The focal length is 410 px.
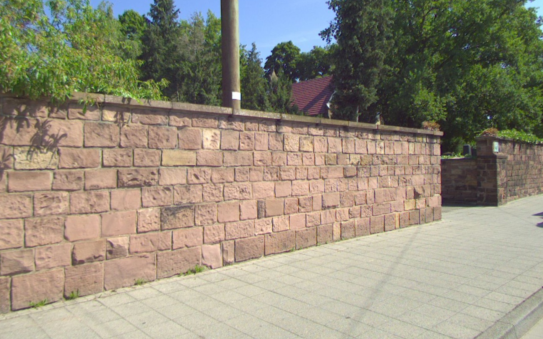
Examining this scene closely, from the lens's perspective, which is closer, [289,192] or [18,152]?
[18,152]

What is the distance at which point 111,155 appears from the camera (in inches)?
163

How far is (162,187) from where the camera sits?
15.0ft

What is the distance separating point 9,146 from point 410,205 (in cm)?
736

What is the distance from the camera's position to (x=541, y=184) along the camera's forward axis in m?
16.8

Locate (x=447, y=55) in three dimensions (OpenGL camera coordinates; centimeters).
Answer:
(1382, 865, -3371)

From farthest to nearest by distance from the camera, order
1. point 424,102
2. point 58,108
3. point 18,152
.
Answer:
point 424,102 > point 58,108 > point 18,152

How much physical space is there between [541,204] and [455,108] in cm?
1795

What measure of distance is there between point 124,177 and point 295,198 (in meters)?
2.75

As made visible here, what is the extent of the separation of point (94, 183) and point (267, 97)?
24995 millimetres

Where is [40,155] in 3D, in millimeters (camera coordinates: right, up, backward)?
(-2135, 117, -3642)

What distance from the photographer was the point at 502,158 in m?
13.3

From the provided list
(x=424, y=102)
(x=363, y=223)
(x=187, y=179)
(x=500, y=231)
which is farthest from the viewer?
(x=424, y=102)

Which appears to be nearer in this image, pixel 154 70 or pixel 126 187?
pixel 126 187

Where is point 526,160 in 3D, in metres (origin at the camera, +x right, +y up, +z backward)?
(9.02, 0.34, -15.56)

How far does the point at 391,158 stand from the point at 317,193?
7.69 feet

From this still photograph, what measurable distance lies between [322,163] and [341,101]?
40.4 ft

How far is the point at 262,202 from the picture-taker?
223 inches

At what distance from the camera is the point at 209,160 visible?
5.04 metres

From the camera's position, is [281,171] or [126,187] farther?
[281,171]

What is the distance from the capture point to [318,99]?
1945 inches

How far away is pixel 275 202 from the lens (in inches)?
231

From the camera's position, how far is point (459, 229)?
835 centimetres
